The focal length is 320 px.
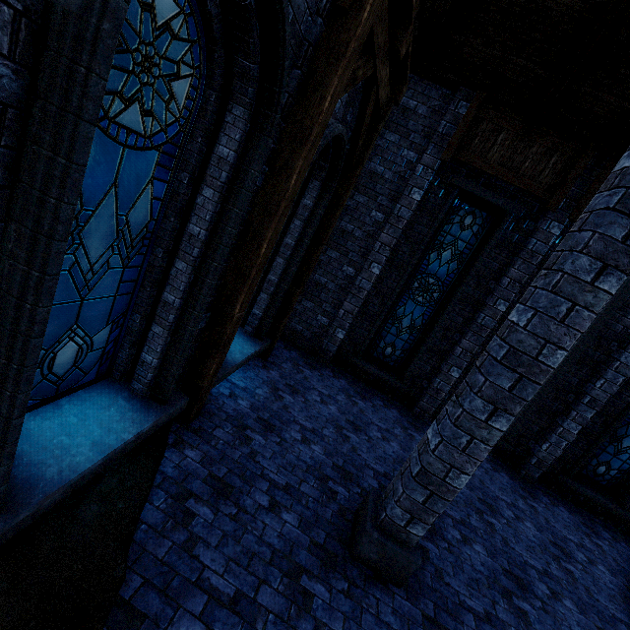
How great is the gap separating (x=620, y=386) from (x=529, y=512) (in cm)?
352

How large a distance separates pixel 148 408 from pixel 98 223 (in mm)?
2153

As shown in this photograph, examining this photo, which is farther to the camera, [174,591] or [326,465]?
[326,465]

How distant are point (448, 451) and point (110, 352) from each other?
12.7 feet

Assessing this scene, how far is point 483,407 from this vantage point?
326 centimetres

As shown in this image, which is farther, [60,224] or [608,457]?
[608,457]

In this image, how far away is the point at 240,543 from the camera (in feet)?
11.3

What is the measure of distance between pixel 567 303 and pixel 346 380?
19.8ft

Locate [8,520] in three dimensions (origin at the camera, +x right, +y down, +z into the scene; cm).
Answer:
(-218, 146, 224)

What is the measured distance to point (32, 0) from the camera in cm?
130

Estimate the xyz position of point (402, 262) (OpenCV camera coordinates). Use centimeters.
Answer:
(221, -134, 800)

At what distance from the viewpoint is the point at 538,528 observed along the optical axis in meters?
6.37

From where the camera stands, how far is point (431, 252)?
26.3 ft

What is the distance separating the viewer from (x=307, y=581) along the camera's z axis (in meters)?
3.41

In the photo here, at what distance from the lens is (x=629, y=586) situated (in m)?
6.02

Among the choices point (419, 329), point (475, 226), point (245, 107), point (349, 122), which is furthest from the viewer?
point (419, 329)

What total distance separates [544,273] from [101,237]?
415cm

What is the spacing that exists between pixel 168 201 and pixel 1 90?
1.80 m

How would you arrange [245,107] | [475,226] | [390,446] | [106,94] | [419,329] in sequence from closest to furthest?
[106,94], [245,107], [390,446], [475,226], [419,329]

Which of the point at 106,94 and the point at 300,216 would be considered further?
the point at 300,216

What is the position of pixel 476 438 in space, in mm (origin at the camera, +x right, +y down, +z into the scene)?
(1709, 1304, 3324)

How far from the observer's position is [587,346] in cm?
727

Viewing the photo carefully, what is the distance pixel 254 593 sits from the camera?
3.08 meters
